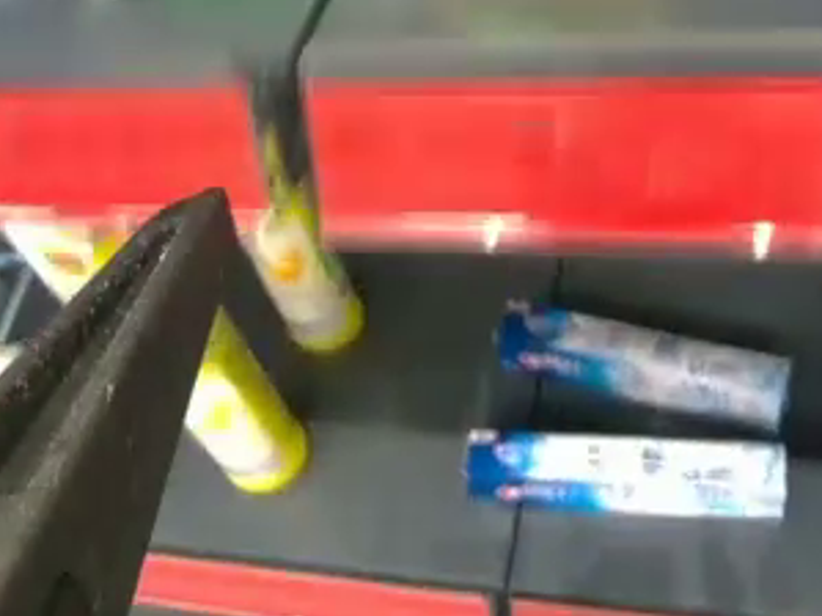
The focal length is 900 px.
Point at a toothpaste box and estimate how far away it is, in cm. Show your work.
Location: (617, 474)
Edge pixels: (465, 466), (783, 482)
Span in the image = √((783 - 465)² + (482 - 466)²) = 318 px
Real span ≈ 21.0 cm
Depth = focal length · real span / span in the image = 900 · 21.0 / 318 = 59.4 cm
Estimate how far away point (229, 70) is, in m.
0.261
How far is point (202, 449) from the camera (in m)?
0.700
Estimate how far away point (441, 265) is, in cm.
75.3
